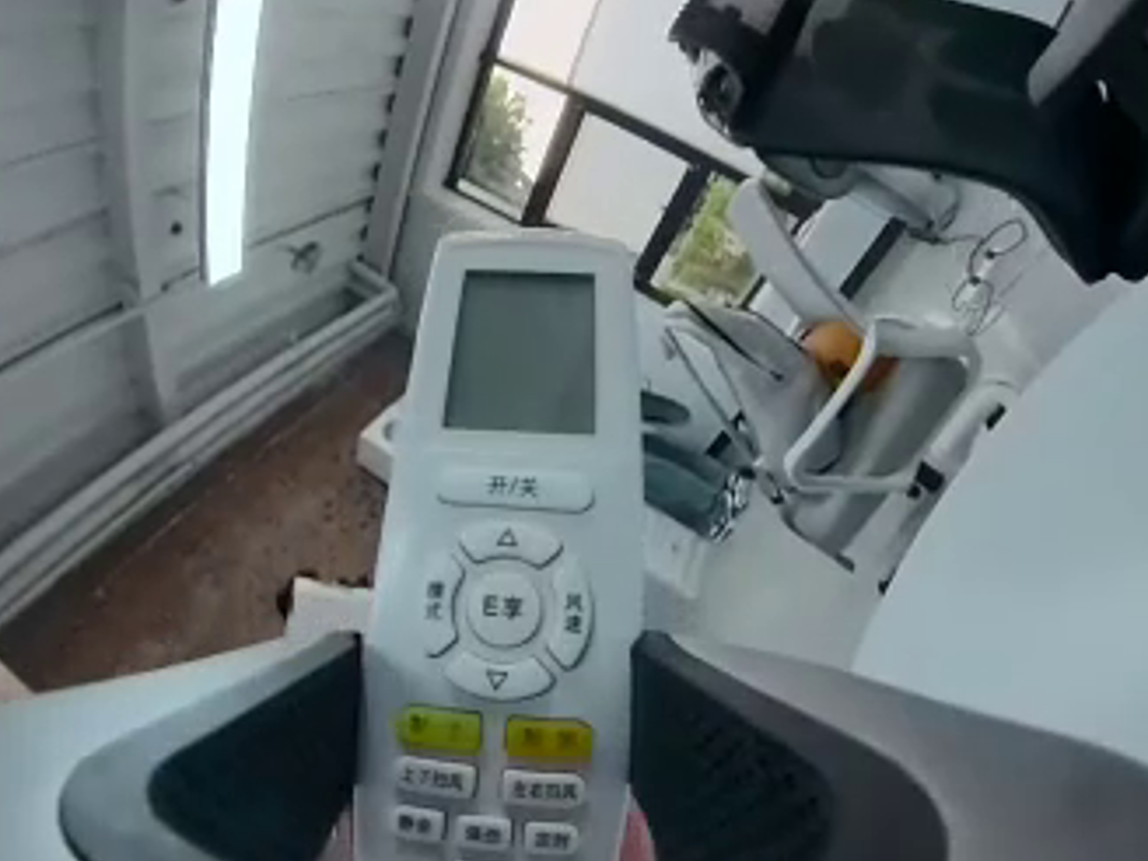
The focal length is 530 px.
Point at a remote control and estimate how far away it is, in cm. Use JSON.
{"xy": [495, 670], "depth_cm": 8.7}
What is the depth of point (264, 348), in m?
3.42
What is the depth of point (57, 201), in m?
1.63
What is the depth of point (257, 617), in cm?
238.9
